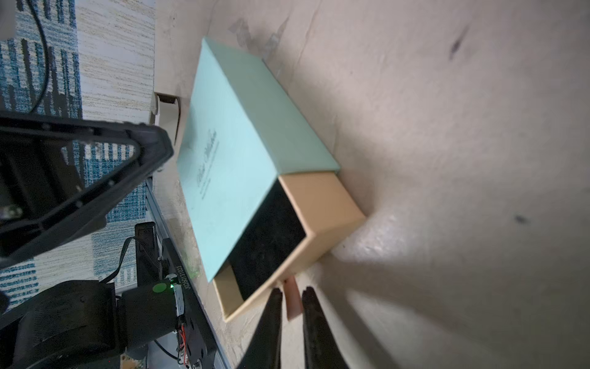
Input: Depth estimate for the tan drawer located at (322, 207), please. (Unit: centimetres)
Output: Its depth is about 7.4 cm.
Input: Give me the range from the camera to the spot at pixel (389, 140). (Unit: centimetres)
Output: Around 7.6 cm.
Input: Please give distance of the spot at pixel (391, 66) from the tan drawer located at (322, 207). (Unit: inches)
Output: It's about 2.1 in.
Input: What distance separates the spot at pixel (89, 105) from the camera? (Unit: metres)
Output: The spot at pixel (89, 105) sits about 0.389 m away.
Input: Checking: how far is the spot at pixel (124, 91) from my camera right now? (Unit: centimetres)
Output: Roughly 41.3 cm from the viewpoint.
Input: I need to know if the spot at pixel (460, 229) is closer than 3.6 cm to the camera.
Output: no
